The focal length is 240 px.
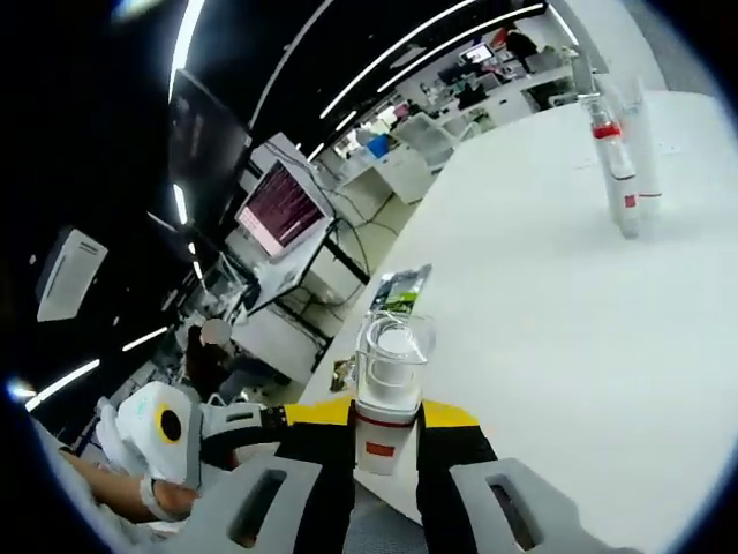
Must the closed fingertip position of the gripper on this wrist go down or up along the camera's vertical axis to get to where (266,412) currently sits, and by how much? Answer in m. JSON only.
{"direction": "down", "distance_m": 0.047}

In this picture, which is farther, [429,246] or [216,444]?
[429,246]

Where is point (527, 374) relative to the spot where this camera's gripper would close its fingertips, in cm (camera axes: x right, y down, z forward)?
(12.4, 2.5, 6.6)

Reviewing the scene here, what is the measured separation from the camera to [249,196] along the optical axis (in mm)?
660

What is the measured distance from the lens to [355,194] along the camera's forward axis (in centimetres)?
356.8

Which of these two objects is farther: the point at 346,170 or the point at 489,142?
the point at 346,170

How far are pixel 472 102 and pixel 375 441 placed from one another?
8.863 feet

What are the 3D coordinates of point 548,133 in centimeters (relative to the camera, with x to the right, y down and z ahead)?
(46.7, -44.7, 47.3)

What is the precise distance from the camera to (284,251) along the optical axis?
2.531 feet

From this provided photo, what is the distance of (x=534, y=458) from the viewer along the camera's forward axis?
0.135 meters

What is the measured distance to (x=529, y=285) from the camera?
258 millimetres

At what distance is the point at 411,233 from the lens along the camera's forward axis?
22.72 inches

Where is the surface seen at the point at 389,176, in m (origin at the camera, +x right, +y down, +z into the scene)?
(0.050, -1.353, 2.688)

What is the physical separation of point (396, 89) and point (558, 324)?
19.994 feet

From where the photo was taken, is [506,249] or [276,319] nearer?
[506,249]

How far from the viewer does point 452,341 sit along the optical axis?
0.286m

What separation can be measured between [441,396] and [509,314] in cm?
12.0

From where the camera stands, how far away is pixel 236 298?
47.88 inches

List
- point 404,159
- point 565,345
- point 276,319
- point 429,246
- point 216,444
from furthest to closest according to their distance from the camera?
point 404,159
point 276,319
point 429,246
point 565,345
point 216,444

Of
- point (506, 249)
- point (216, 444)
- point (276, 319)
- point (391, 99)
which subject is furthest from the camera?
point (391, 99)

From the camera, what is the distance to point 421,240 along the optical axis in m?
0.521

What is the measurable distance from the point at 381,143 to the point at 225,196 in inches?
98.28

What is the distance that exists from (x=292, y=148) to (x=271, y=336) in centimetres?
417.3

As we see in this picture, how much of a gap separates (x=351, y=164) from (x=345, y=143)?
2.555 meters

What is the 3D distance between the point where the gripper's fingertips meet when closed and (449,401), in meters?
0.134

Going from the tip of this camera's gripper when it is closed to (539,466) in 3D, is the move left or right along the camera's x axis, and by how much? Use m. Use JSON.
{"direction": "right", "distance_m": 0.112}

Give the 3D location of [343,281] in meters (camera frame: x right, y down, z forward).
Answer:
(-0.353, -0.073, 2.039)
